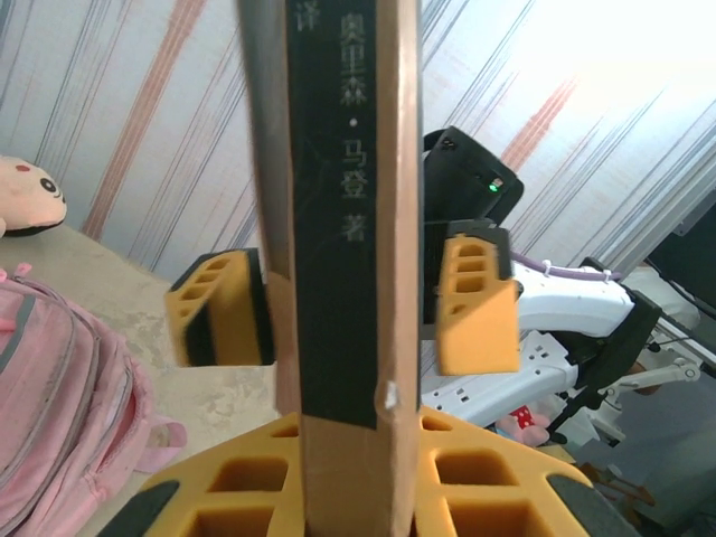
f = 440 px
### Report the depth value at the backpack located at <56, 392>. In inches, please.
roughly 14.8 in

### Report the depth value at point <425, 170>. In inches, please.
roughly 10.1 in

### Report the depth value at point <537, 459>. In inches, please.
roughly 2.6 in

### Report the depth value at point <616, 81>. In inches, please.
roughly 26.0 in

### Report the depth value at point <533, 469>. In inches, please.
roughly 2.5 in

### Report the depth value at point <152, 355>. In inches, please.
roughly 22.1 in

